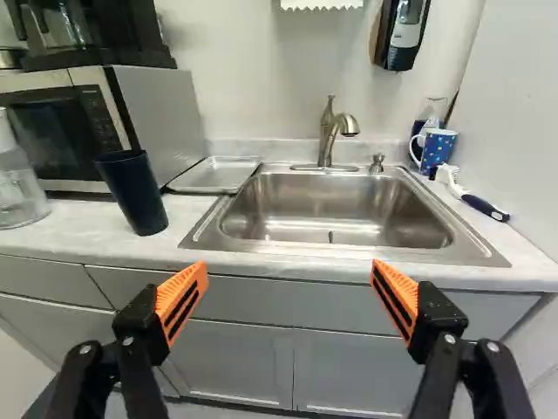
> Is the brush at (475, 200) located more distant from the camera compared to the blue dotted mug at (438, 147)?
no
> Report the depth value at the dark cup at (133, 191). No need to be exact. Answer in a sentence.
Its depth is about 40 cm.
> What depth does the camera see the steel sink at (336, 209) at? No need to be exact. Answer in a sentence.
The camera is 82 cm from the steel sink at (336, 209).
